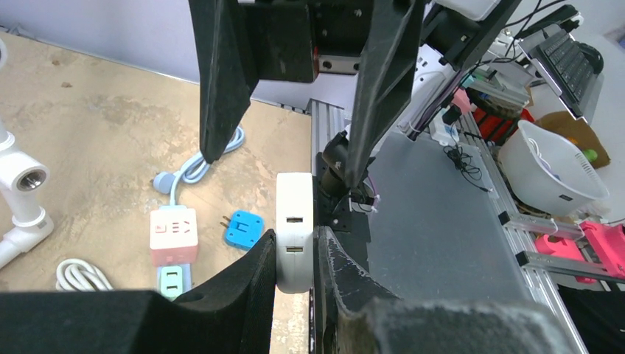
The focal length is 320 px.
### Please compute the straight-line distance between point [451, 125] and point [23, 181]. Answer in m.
0.960 metres

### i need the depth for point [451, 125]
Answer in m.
0.950 metres

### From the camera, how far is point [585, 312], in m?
0.734 metres

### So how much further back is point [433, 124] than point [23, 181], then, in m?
0.592 metres

